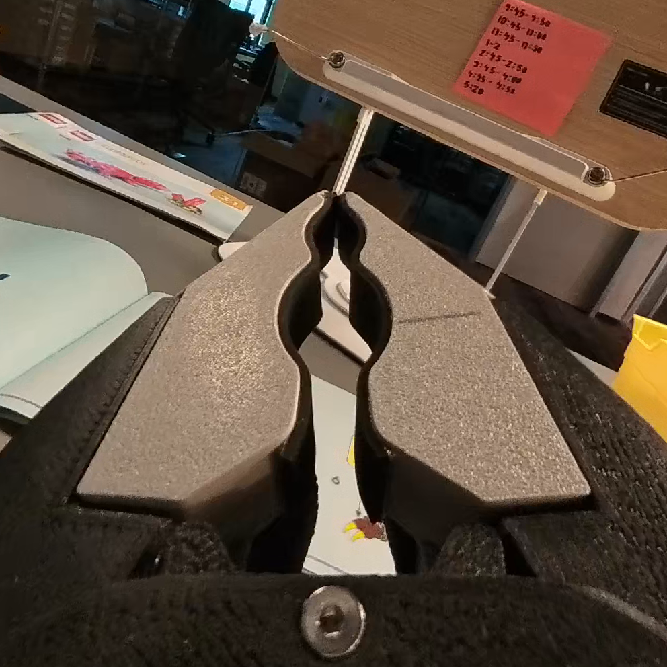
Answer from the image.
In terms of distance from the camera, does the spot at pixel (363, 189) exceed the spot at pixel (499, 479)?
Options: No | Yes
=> Yes
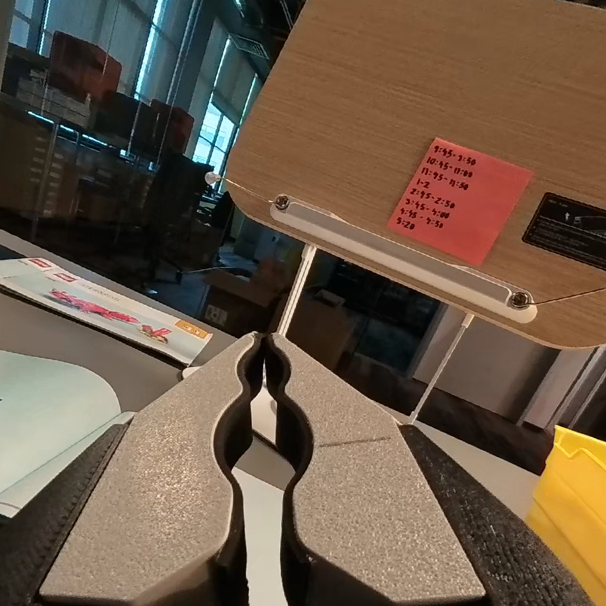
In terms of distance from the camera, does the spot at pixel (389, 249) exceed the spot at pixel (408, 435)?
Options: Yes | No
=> Yes
